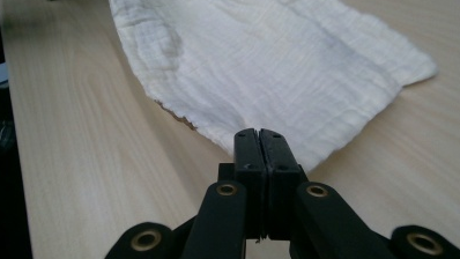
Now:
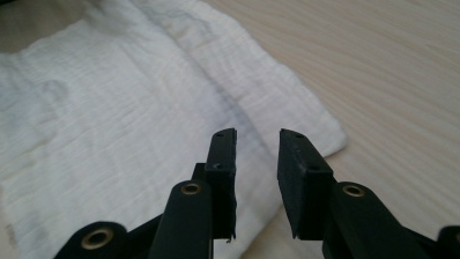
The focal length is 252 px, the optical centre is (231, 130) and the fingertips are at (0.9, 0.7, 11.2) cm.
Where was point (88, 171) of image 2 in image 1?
[214, 88]
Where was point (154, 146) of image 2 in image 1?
[266, 69]
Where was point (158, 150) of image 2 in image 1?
[271, 72]
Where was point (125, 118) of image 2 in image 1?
[235, 54]
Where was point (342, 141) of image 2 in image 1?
[433, 70]
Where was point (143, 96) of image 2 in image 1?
[246, 38]
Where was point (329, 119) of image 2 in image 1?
[418, 53]
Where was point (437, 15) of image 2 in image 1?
out of view
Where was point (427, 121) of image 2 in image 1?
out of view
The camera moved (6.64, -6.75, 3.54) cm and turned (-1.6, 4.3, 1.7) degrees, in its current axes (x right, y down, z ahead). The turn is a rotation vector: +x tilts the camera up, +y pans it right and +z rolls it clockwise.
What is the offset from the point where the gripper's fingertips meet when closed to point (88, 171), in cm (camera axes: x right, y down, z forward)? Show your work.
Match in image 1: (214, 88)
Lens distortion: small
With the camera's turn undone = (214, 88) rotated by (1.6, -4.3, -1.7) degrees = (193, 81)
Shift in x = 193 - 88 = 105 px
Pixels from centre = 193 - 231 = -38 px
Depth = (focal length × move right - pixels from centre × move ahead) / shift = (252 × 6.64 - (-38) × 3.54) / 105 = (1673.28 - (-134.52)) / 105 = 1807.8 / 105 = 17.2 cm
Right of the camera = (x - centre x) × depth / focal length = (88 - 231) × 17.2 / 252 = -9.8 cm
Down from the camera = (y - centre y) × depth / focal length = (171 - 130) × 17.2 / 252 = 2.8 cm
Offset = (right, down, depth) - fingertips = (-9.8, 2.8, 17.2) - (0.9, 0.7, 11.2) = (-10.7, 2.1, 6.0) cm
Would closing now pinch that exact spot? no
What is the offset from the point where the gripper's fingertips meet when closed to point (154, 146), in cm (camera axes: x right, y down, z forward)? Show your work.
Match in image 1: (266, 69)
Lens distortion: small
With the camera's turn undone = (266, 69) rotated by (1.6, -4.3, -1.7) degrees = (245, 61)
Shift in x = 245 - 154 = 91 px
Pixels from centre = 245 - 231 = 14 px
Depth = (focal length × move right - pixels from centre × move ahead) / shift = (252 × 6.64 - 14 × 3.54) / 91 = (1673.28 - 49.56) / 91 = 1623.72 / 91 = 17.8 cm
Right of the camera = (x - centre x) × depth / focal length = (154 - 231) × 17.8 / 252 = -5.4 cm
Down from the camera = (y - centre y) × depth / focal length = (146 - 130) × 17.8 / 252 = 1.1 cm
Offset = (right, down, depth) - fingertips = (-5.4, 1.1, 17.8) - (0.9, 0.7, 11.2) = (-6.3, 0.4, 6.6) cm
Would closing now pinch that exact spot? no
